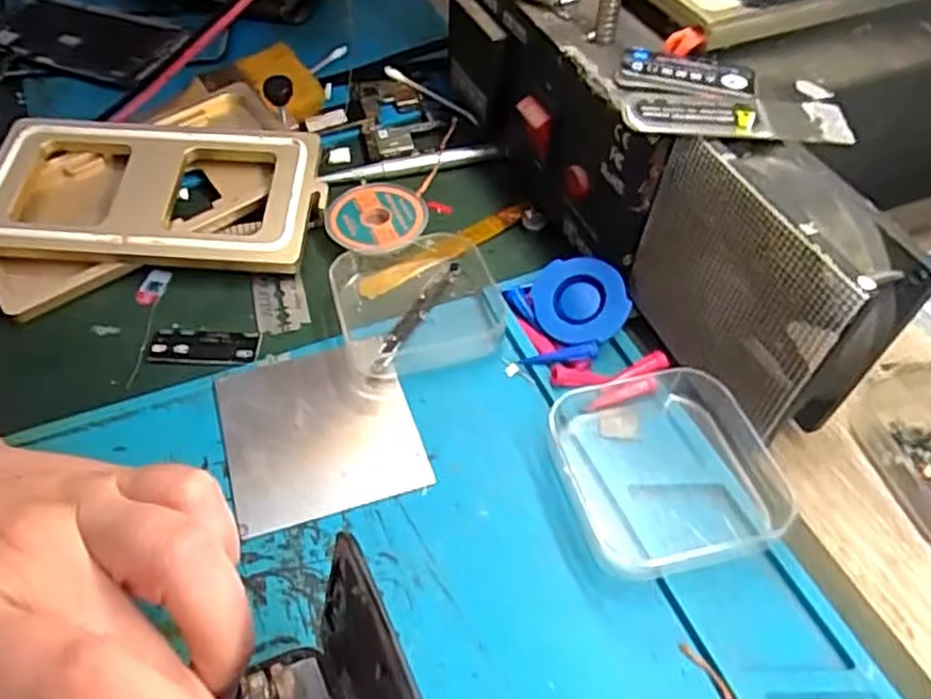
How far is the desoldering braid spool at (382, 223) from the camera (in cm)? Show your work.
Opposite edges: (323, 220), (428, 220)
Physical span ≈ 4.8 cm
Span in the image = 428 - 323 = 105 px
Focal length ≈ 730 px
Distance = focal length × physical span / span in the image = 730 × 4.8 / 105 = 33.4 cm
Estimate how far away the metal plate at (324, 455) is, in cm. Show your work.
Opposite edges: (225, 459), (410, 409)
Physical span ≈ 7.0 cm
Span in the image = √((410 - 225)² + (459 - 409)²) = 192 px
Distance = focal length × physical span / span in the image = 730 × 7.0 / 192 = 26.6 cm
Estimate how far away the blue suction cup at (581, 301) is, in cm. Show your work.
Opposite edges: (531, 301), (631, 301)
Physical span ≈ 3.8 cm
Span in the image = 631 - 531 = 100 px
Distance = focal length × physical span / span in the image = 730 × 3.8 / 100 = 27.7 cm
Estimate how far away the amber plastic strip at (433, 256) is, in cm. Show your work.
Opposite edges: (358, 292), (524, 208)
Physical span ≈ 8.2 cm
Span in the image = √((524 - 358)² + (292 - 208)²) = 186 px
Distance = focal length × physical span / span in the image = 730 × 8.2 / 186 = 32.2 cm
